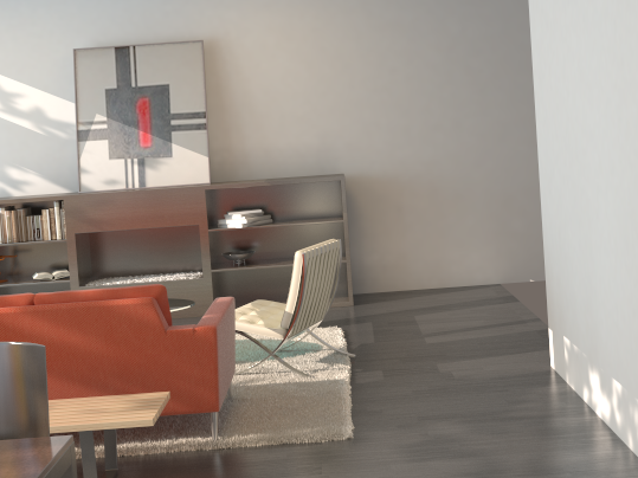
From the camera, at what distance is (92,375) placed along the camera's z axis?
5.28m

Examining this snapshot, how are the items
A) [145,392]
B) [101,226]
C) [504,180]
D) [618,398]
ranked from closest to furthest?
[618,398] < [145,392] < [101,226] < [504,180]

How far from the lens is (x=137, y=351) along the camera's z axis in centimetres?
525

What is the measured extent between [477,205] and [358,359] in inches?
128

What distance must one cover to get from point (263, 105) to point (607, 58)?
555 cm

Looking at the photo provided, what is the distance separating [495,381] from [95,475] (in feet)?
8.52

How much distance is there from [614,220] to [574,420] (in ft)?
3.82

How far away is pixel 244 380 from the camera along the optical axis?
6.61m

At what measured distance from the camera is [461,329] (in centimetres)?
795

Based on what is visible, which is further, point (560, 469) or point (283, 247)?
point (283, 247)

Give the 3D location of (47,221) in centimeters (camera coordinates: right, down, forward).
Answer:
(-240, -16, 938)

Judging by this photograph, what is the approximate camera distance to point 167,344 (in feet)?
17.2

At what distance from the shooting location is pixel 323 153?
9.94 m

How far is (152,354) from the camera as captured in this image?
5.25 metres

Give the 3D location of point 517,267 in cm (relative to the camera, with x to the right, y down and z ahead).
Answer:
(190, 28, 1003)

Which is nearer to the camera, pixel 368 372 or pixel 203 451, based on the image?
pixel 203 451

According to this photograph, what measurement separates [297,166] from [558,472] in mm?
5743

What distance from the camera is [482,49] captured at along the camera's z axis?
9.82m

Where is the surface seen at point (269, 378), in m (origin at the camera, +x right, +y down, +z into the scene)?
(-0.31, 0.87, 6.64)

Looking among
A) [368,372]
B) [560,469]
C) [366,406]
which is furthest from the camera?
[368,372]

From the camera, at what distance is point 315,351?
24.2 feet

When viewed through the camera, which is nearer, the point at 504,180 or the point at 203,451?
the point at 203,451

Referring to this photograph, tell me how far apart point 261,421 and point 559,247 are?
6.45 ft
